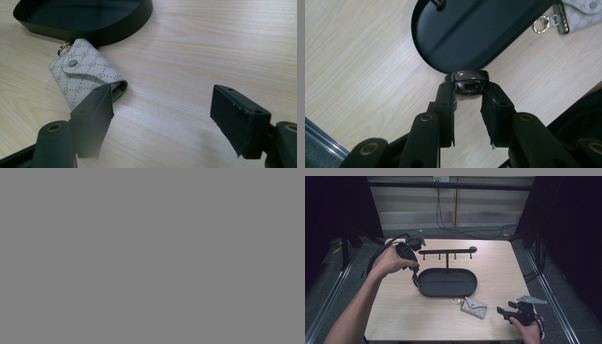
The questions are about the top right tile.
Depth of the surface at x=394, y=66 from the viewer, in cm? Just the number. 28.1
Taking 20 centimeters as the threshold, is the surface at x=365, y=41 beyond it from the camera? yes
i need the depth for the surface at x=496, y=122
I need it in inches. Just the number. 3.1
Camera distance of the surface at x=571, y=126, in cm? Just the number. 35.5
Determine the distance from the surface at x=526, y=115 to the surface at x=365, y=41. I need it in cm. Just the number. 29.2
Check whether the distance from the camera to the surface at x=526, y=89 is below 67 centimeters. yes
